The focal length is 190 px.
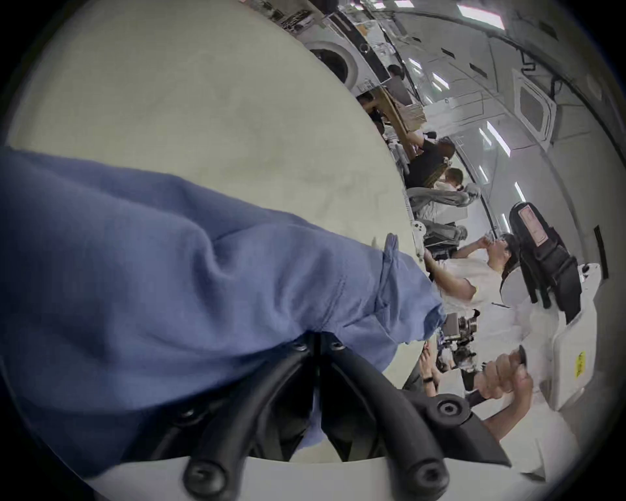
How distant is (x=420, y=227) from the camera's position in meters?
0.637

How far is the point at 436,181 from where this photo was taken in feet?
4.132

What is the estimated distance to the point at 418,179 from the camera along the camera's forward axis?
129.2 cm

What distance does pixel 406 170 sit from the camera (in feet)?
3.839

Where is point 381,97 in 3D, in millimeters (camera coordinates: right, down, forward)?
(491, -1102, 974)

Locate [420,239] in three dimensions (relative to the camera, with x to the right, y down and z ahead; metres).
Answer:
(0.396, -0.042, 0.618)

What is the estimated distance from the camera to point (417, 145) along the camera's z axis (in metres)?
1.238

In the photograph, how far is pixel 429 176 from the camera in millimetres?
1251

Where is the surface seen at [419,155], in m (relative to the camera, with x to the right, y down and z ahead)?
(0.879, -0.794, 1.244)

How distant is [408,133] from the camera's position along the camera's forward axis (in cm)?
116.8

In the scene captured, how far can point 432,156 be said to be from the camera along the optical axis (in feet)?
3.902

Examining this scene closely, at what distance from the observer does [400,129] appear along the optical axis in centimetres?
115.8
